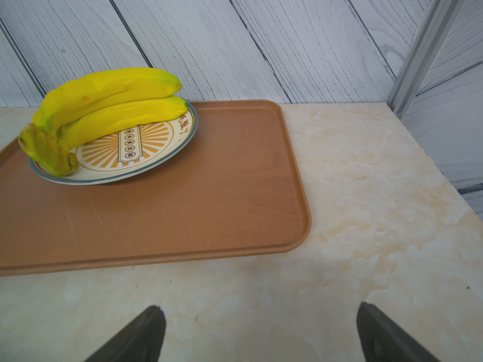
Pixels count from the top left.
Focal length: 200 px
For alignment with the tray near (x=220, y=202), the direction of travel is left.
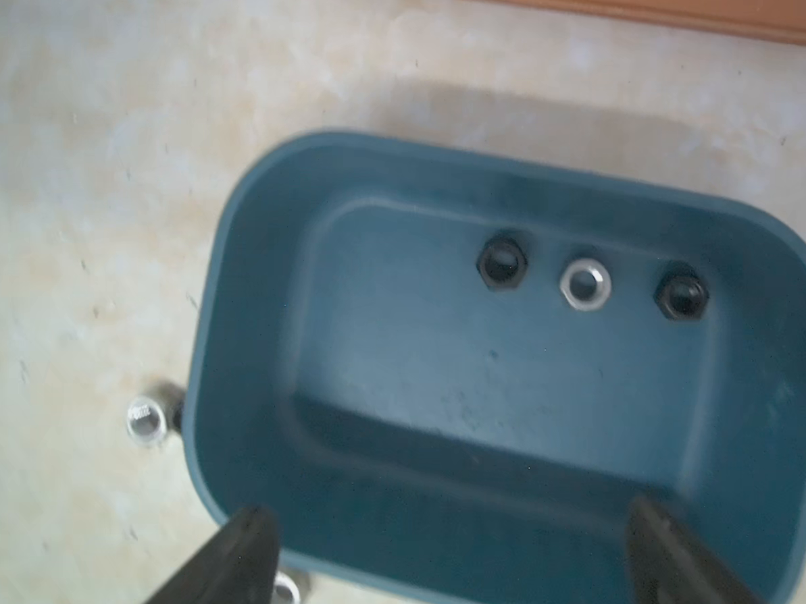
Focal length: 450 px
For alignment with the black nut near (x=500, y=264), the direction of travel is right.
